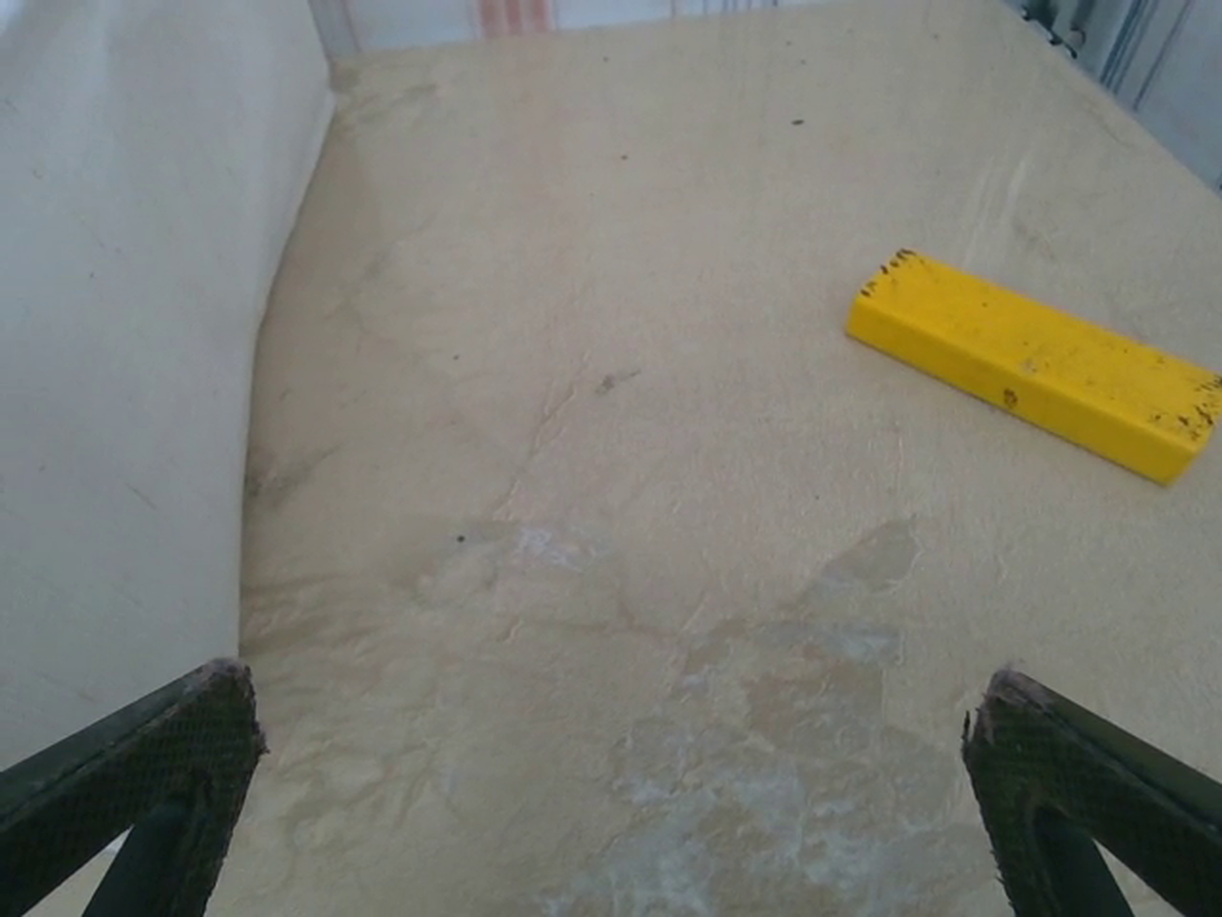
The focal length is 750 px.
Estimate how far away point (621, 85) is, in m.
0.334
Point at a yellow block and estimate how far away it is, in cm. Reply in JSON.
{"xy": [1041, 365], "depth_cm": 19.1}
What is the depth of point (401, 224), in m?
0.276
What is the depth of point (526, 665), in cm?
16.6
